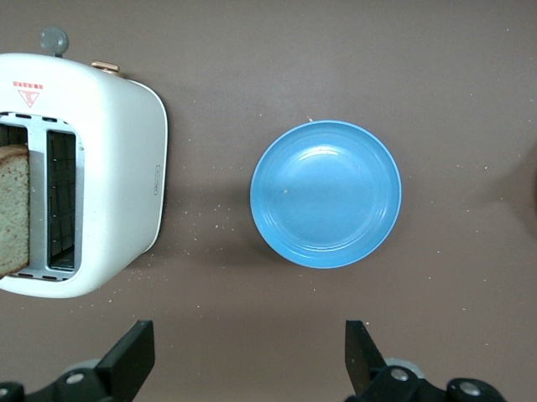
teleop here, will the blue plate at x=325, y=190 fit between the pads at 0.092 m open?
no

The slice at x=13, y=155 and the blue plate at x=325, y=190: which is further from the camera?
The blue plate is farther.

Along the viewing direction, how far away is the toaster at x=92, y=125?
It's about 27.6 cm away.

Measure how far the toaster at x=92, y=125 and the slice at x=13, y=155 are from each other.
Looks like 6.8 cm.

